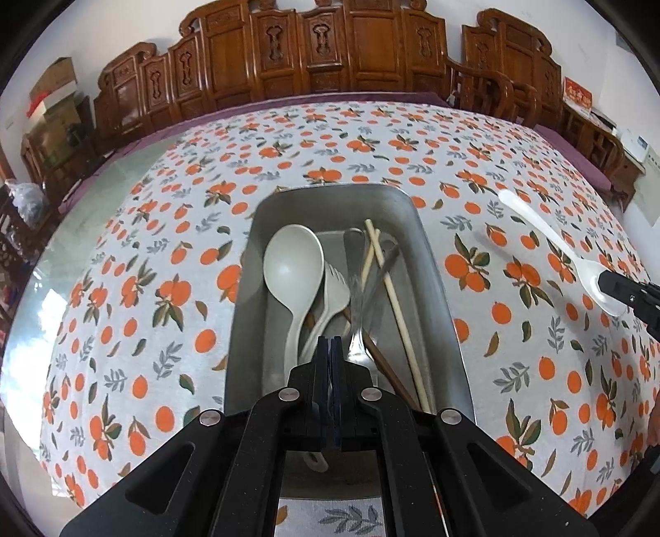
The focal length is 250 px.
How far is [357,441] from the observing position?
0.065 metres

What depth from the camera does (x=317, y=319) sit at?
0.180 meters

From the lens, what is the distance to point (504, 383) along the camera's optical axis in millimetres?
147

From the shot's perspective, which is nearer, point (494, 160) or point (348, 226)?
point (348, 226)

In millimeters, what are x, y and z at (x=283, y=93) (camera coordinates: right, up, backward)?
(-221, 895, -960)

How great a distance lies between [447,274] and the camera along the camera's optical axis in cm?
20.7

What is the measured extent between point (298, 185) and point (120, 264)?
10.11 inches

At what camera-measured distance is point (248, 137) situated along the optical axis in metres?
0.410

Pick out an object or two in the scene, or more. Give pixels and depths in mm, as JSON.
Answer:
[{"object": "pale serving spoon", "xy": [294, 264], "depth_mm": 187}, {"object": "metal tray", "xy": [438, 289], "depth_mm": 144}, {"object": "metal spoon", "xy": [357, 313], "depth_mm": 189}, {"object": "white fork", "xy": [335, 289], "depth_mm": 182}]

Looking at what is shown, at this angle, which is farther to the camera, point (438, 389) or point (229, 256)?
point (229, 256)

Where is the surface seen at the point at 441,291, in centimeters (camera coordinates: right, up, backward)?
(6.6, -0.6, -13.9)

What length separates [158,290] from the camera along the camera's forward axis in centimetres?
21.8

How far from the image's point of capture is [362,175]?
0.979 ft

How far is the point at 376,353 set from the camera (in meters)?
0.164

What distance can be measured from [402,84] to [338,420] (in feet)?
4.327

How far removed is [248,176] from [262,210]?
168mm

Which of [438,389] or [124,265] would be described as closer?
[438,389]
